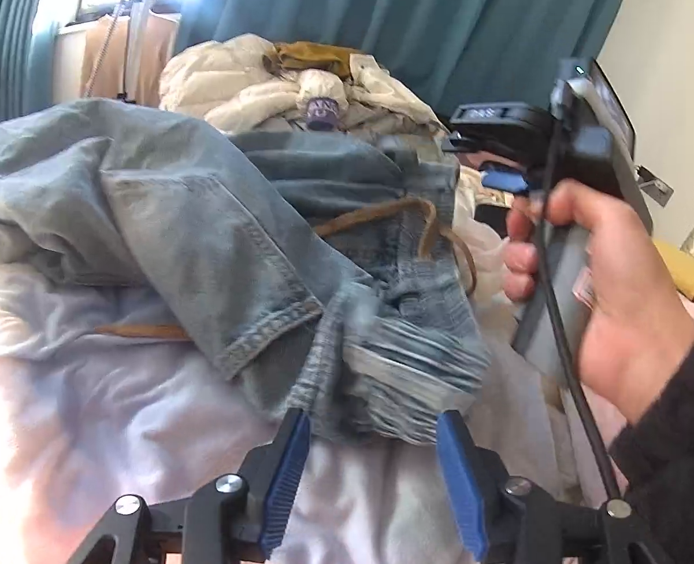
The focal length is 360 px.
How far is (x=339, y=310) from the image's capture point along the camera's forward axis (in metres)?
0.188

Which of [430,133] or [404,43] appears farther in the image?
[404,43]

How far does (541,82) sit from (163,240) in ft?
5.663

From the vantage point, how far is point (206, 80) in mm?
815

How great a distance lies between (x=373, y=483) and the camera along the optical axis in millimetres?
159

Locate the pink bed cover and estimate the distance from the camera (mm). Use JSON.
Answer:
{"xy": [82, 429], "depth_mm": 139}

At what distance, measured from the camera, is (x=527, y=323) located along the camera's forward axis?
166mm

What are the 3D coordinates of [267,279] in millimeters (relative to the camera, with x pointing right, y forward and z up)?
(-45, 200, 2)

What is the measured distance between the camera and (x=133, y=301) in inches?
8.45

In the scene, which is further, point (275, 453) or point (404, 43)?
point (404, 43)

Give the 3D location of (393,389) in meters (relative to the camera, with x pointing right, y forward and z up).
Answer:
(0.022, 0.161, -0.050)

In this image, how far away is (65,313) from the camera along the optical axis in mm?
182

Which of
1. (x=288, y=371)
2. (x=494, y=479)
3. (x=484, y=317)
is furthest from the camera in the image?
(x=484, y=317)

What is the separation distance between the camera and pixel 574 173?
0.500ft

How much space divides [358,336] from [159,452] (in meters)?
0.122

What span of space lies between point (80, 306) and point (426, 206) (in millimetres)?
276

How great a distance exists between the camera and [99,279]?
8.04 inches

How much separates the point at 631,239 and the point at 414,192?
0.720 feet
